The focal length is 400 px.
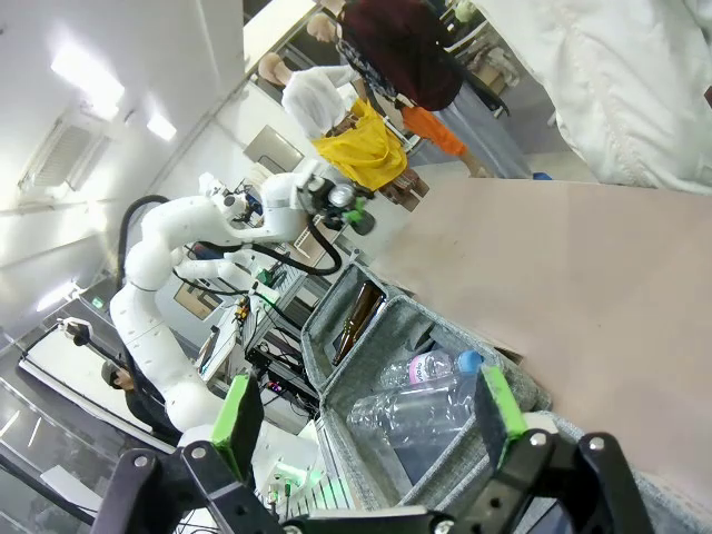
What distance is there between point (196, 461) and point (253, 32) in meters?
5.73

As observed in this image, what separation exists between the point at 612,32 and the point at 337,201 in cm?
66.7

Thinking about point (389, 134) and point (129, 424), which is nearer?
point (389, 134)

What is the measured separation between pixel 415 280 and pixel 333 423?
362mm

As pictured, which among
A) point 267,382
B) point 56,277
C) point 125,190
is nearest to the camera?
point 267,382

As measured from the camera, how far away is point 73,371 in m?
3.07

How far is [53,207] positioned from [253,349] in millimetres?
2063

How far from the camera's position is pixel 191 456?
0.10 meters

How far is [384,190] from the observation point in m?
2.43

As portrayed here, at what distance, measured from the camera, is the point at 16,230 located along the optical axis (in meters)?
2.17

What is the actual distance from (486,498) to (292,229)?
97.9cm

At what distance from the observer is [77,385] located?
9.764ft

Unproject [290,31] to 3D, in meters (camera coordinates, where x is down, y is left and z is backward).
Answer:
(-3.168, 0.857, -4.549)

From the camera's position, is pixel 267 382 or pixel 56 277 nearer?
pixel 267 382

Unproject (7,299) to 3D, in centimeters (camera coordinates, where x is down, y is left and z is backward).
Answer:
(21.3, 303.1, -255.1)

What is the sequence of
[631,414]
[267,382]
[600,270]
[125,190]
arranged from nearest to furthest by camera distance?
1. [631,414]
2. [600,270]
3. [267,382]
4. [125,190]

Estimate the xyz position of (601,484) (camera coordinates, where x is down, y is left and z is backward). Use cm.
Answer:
(5.4, -6.3, -8.0)

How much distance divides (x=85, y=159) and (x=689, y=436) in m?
3.57

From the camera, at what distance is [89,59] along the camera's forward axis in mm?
1806

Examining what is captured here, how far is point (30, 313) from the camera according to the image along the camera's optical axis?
10.232 ft

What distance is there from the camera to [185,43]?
288.8 centimetres

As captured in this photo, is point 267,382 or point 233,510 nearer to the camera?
point 233,510

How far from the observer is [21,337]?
2990 mm
